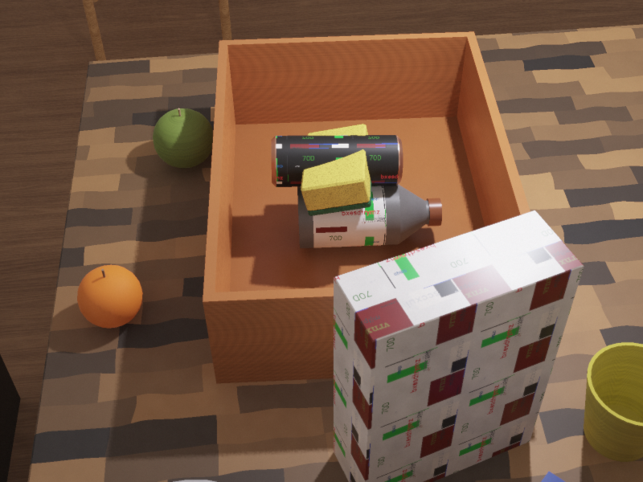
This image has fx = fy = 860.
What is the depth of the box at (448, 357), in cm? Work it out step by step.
Real span ~ 19.1 cm
Edge pixels: (333, 396), (568, 318)
Span in the image = sqrt((568 - 333)**2 + (396 - 318)**2) = 248 px
Distance = focal length * real span / span in the image = 860 * 19.1 / 248 = 66.2 cm
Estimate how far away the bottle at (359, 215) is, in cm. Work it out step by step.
Real span ~ 15.2 cm
Edge pixels: (298, 217), (441, 213)
Span in the image = sqrt((441 - 298)**2 + (217 - 213)**2) = 143 px
Distance = focal length * real span / span in the image = 860 * 15.2 / 143 = 91.4 cm
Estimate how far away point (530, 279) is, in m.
0.594
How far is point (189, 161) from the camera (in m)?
1.003
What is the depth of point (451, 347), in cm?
60.4
